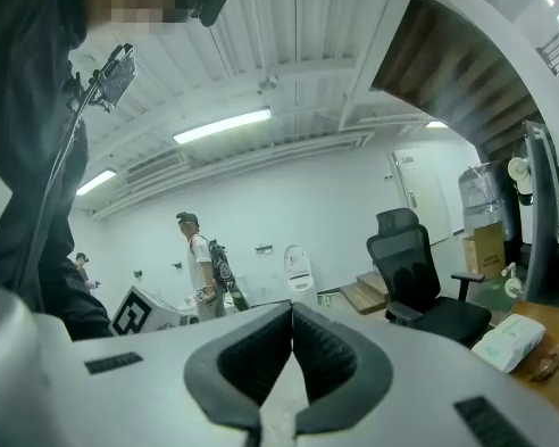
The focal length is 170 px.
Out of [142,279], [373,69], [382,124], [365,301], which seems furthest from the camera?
[142,279]

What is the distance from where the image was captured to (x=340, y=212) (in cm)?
284.7

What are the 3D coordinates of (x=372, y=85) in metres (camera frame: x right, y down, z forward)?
(1.124, -1.726, 1.629)

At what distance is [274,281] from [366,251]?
1667 millimetres

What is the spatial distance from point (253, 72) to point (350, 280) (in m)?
3.23

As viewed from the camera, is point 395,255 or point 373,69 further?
point 373,69

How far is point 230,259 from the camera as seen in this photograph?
2946 mm

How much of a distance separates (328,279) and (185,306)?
89.68 inches

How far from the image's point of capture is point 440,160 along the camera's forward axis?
2.69 m

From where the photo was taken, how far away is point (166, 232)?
3107mm

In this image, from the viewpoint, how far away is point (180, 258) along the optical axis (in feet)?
9.97

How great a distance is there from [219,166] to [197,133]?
3.085ft

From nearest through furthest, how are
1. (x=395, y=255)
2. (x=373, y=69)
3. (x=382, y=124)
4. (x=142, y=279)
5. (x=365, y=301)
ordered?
1. (x=395, y=255)
2. (x=373, y=69)
3. (x=365, y=301)
4. (x=382, y=124)
5. (x=142, y=279)

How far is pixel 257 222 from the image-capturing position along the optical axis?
116.57 inches

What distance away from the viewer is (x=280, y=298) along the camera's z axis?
9.226 feet

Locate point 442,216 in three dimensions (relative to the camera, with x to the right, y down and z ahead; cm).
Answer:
(322.3, -13.6, 259.3)

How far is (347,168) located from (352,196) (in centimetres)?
52.0

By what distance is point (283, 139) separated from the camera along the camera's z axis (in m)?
2.89

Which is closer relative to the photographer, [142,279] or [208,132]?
[208,132]

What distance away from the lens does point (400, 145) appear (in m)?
2.85

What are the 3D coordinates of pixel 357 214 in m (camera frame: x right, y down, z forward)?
(1.352, -0.159, 2.817)

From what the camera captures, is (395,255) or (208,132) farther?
(208,132)

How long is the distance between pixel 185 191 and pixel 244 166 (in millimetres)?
1268
